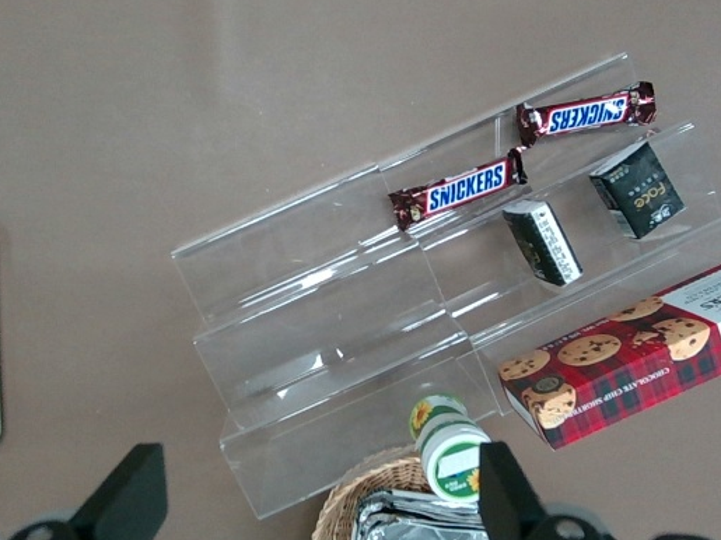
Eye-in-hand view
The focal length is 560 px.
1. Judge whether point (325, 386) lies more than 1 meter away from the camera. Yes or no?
no
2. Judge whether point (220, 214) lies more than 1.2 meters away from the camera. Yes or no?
no
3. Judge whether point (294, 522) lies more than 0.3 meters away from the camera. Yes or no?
yes
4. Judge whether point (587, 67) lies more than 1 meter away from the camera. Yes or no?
no
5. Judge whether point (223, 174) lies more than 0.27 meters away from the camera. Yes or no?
yes
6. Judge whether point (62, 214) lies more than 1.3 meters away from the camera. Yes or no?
no
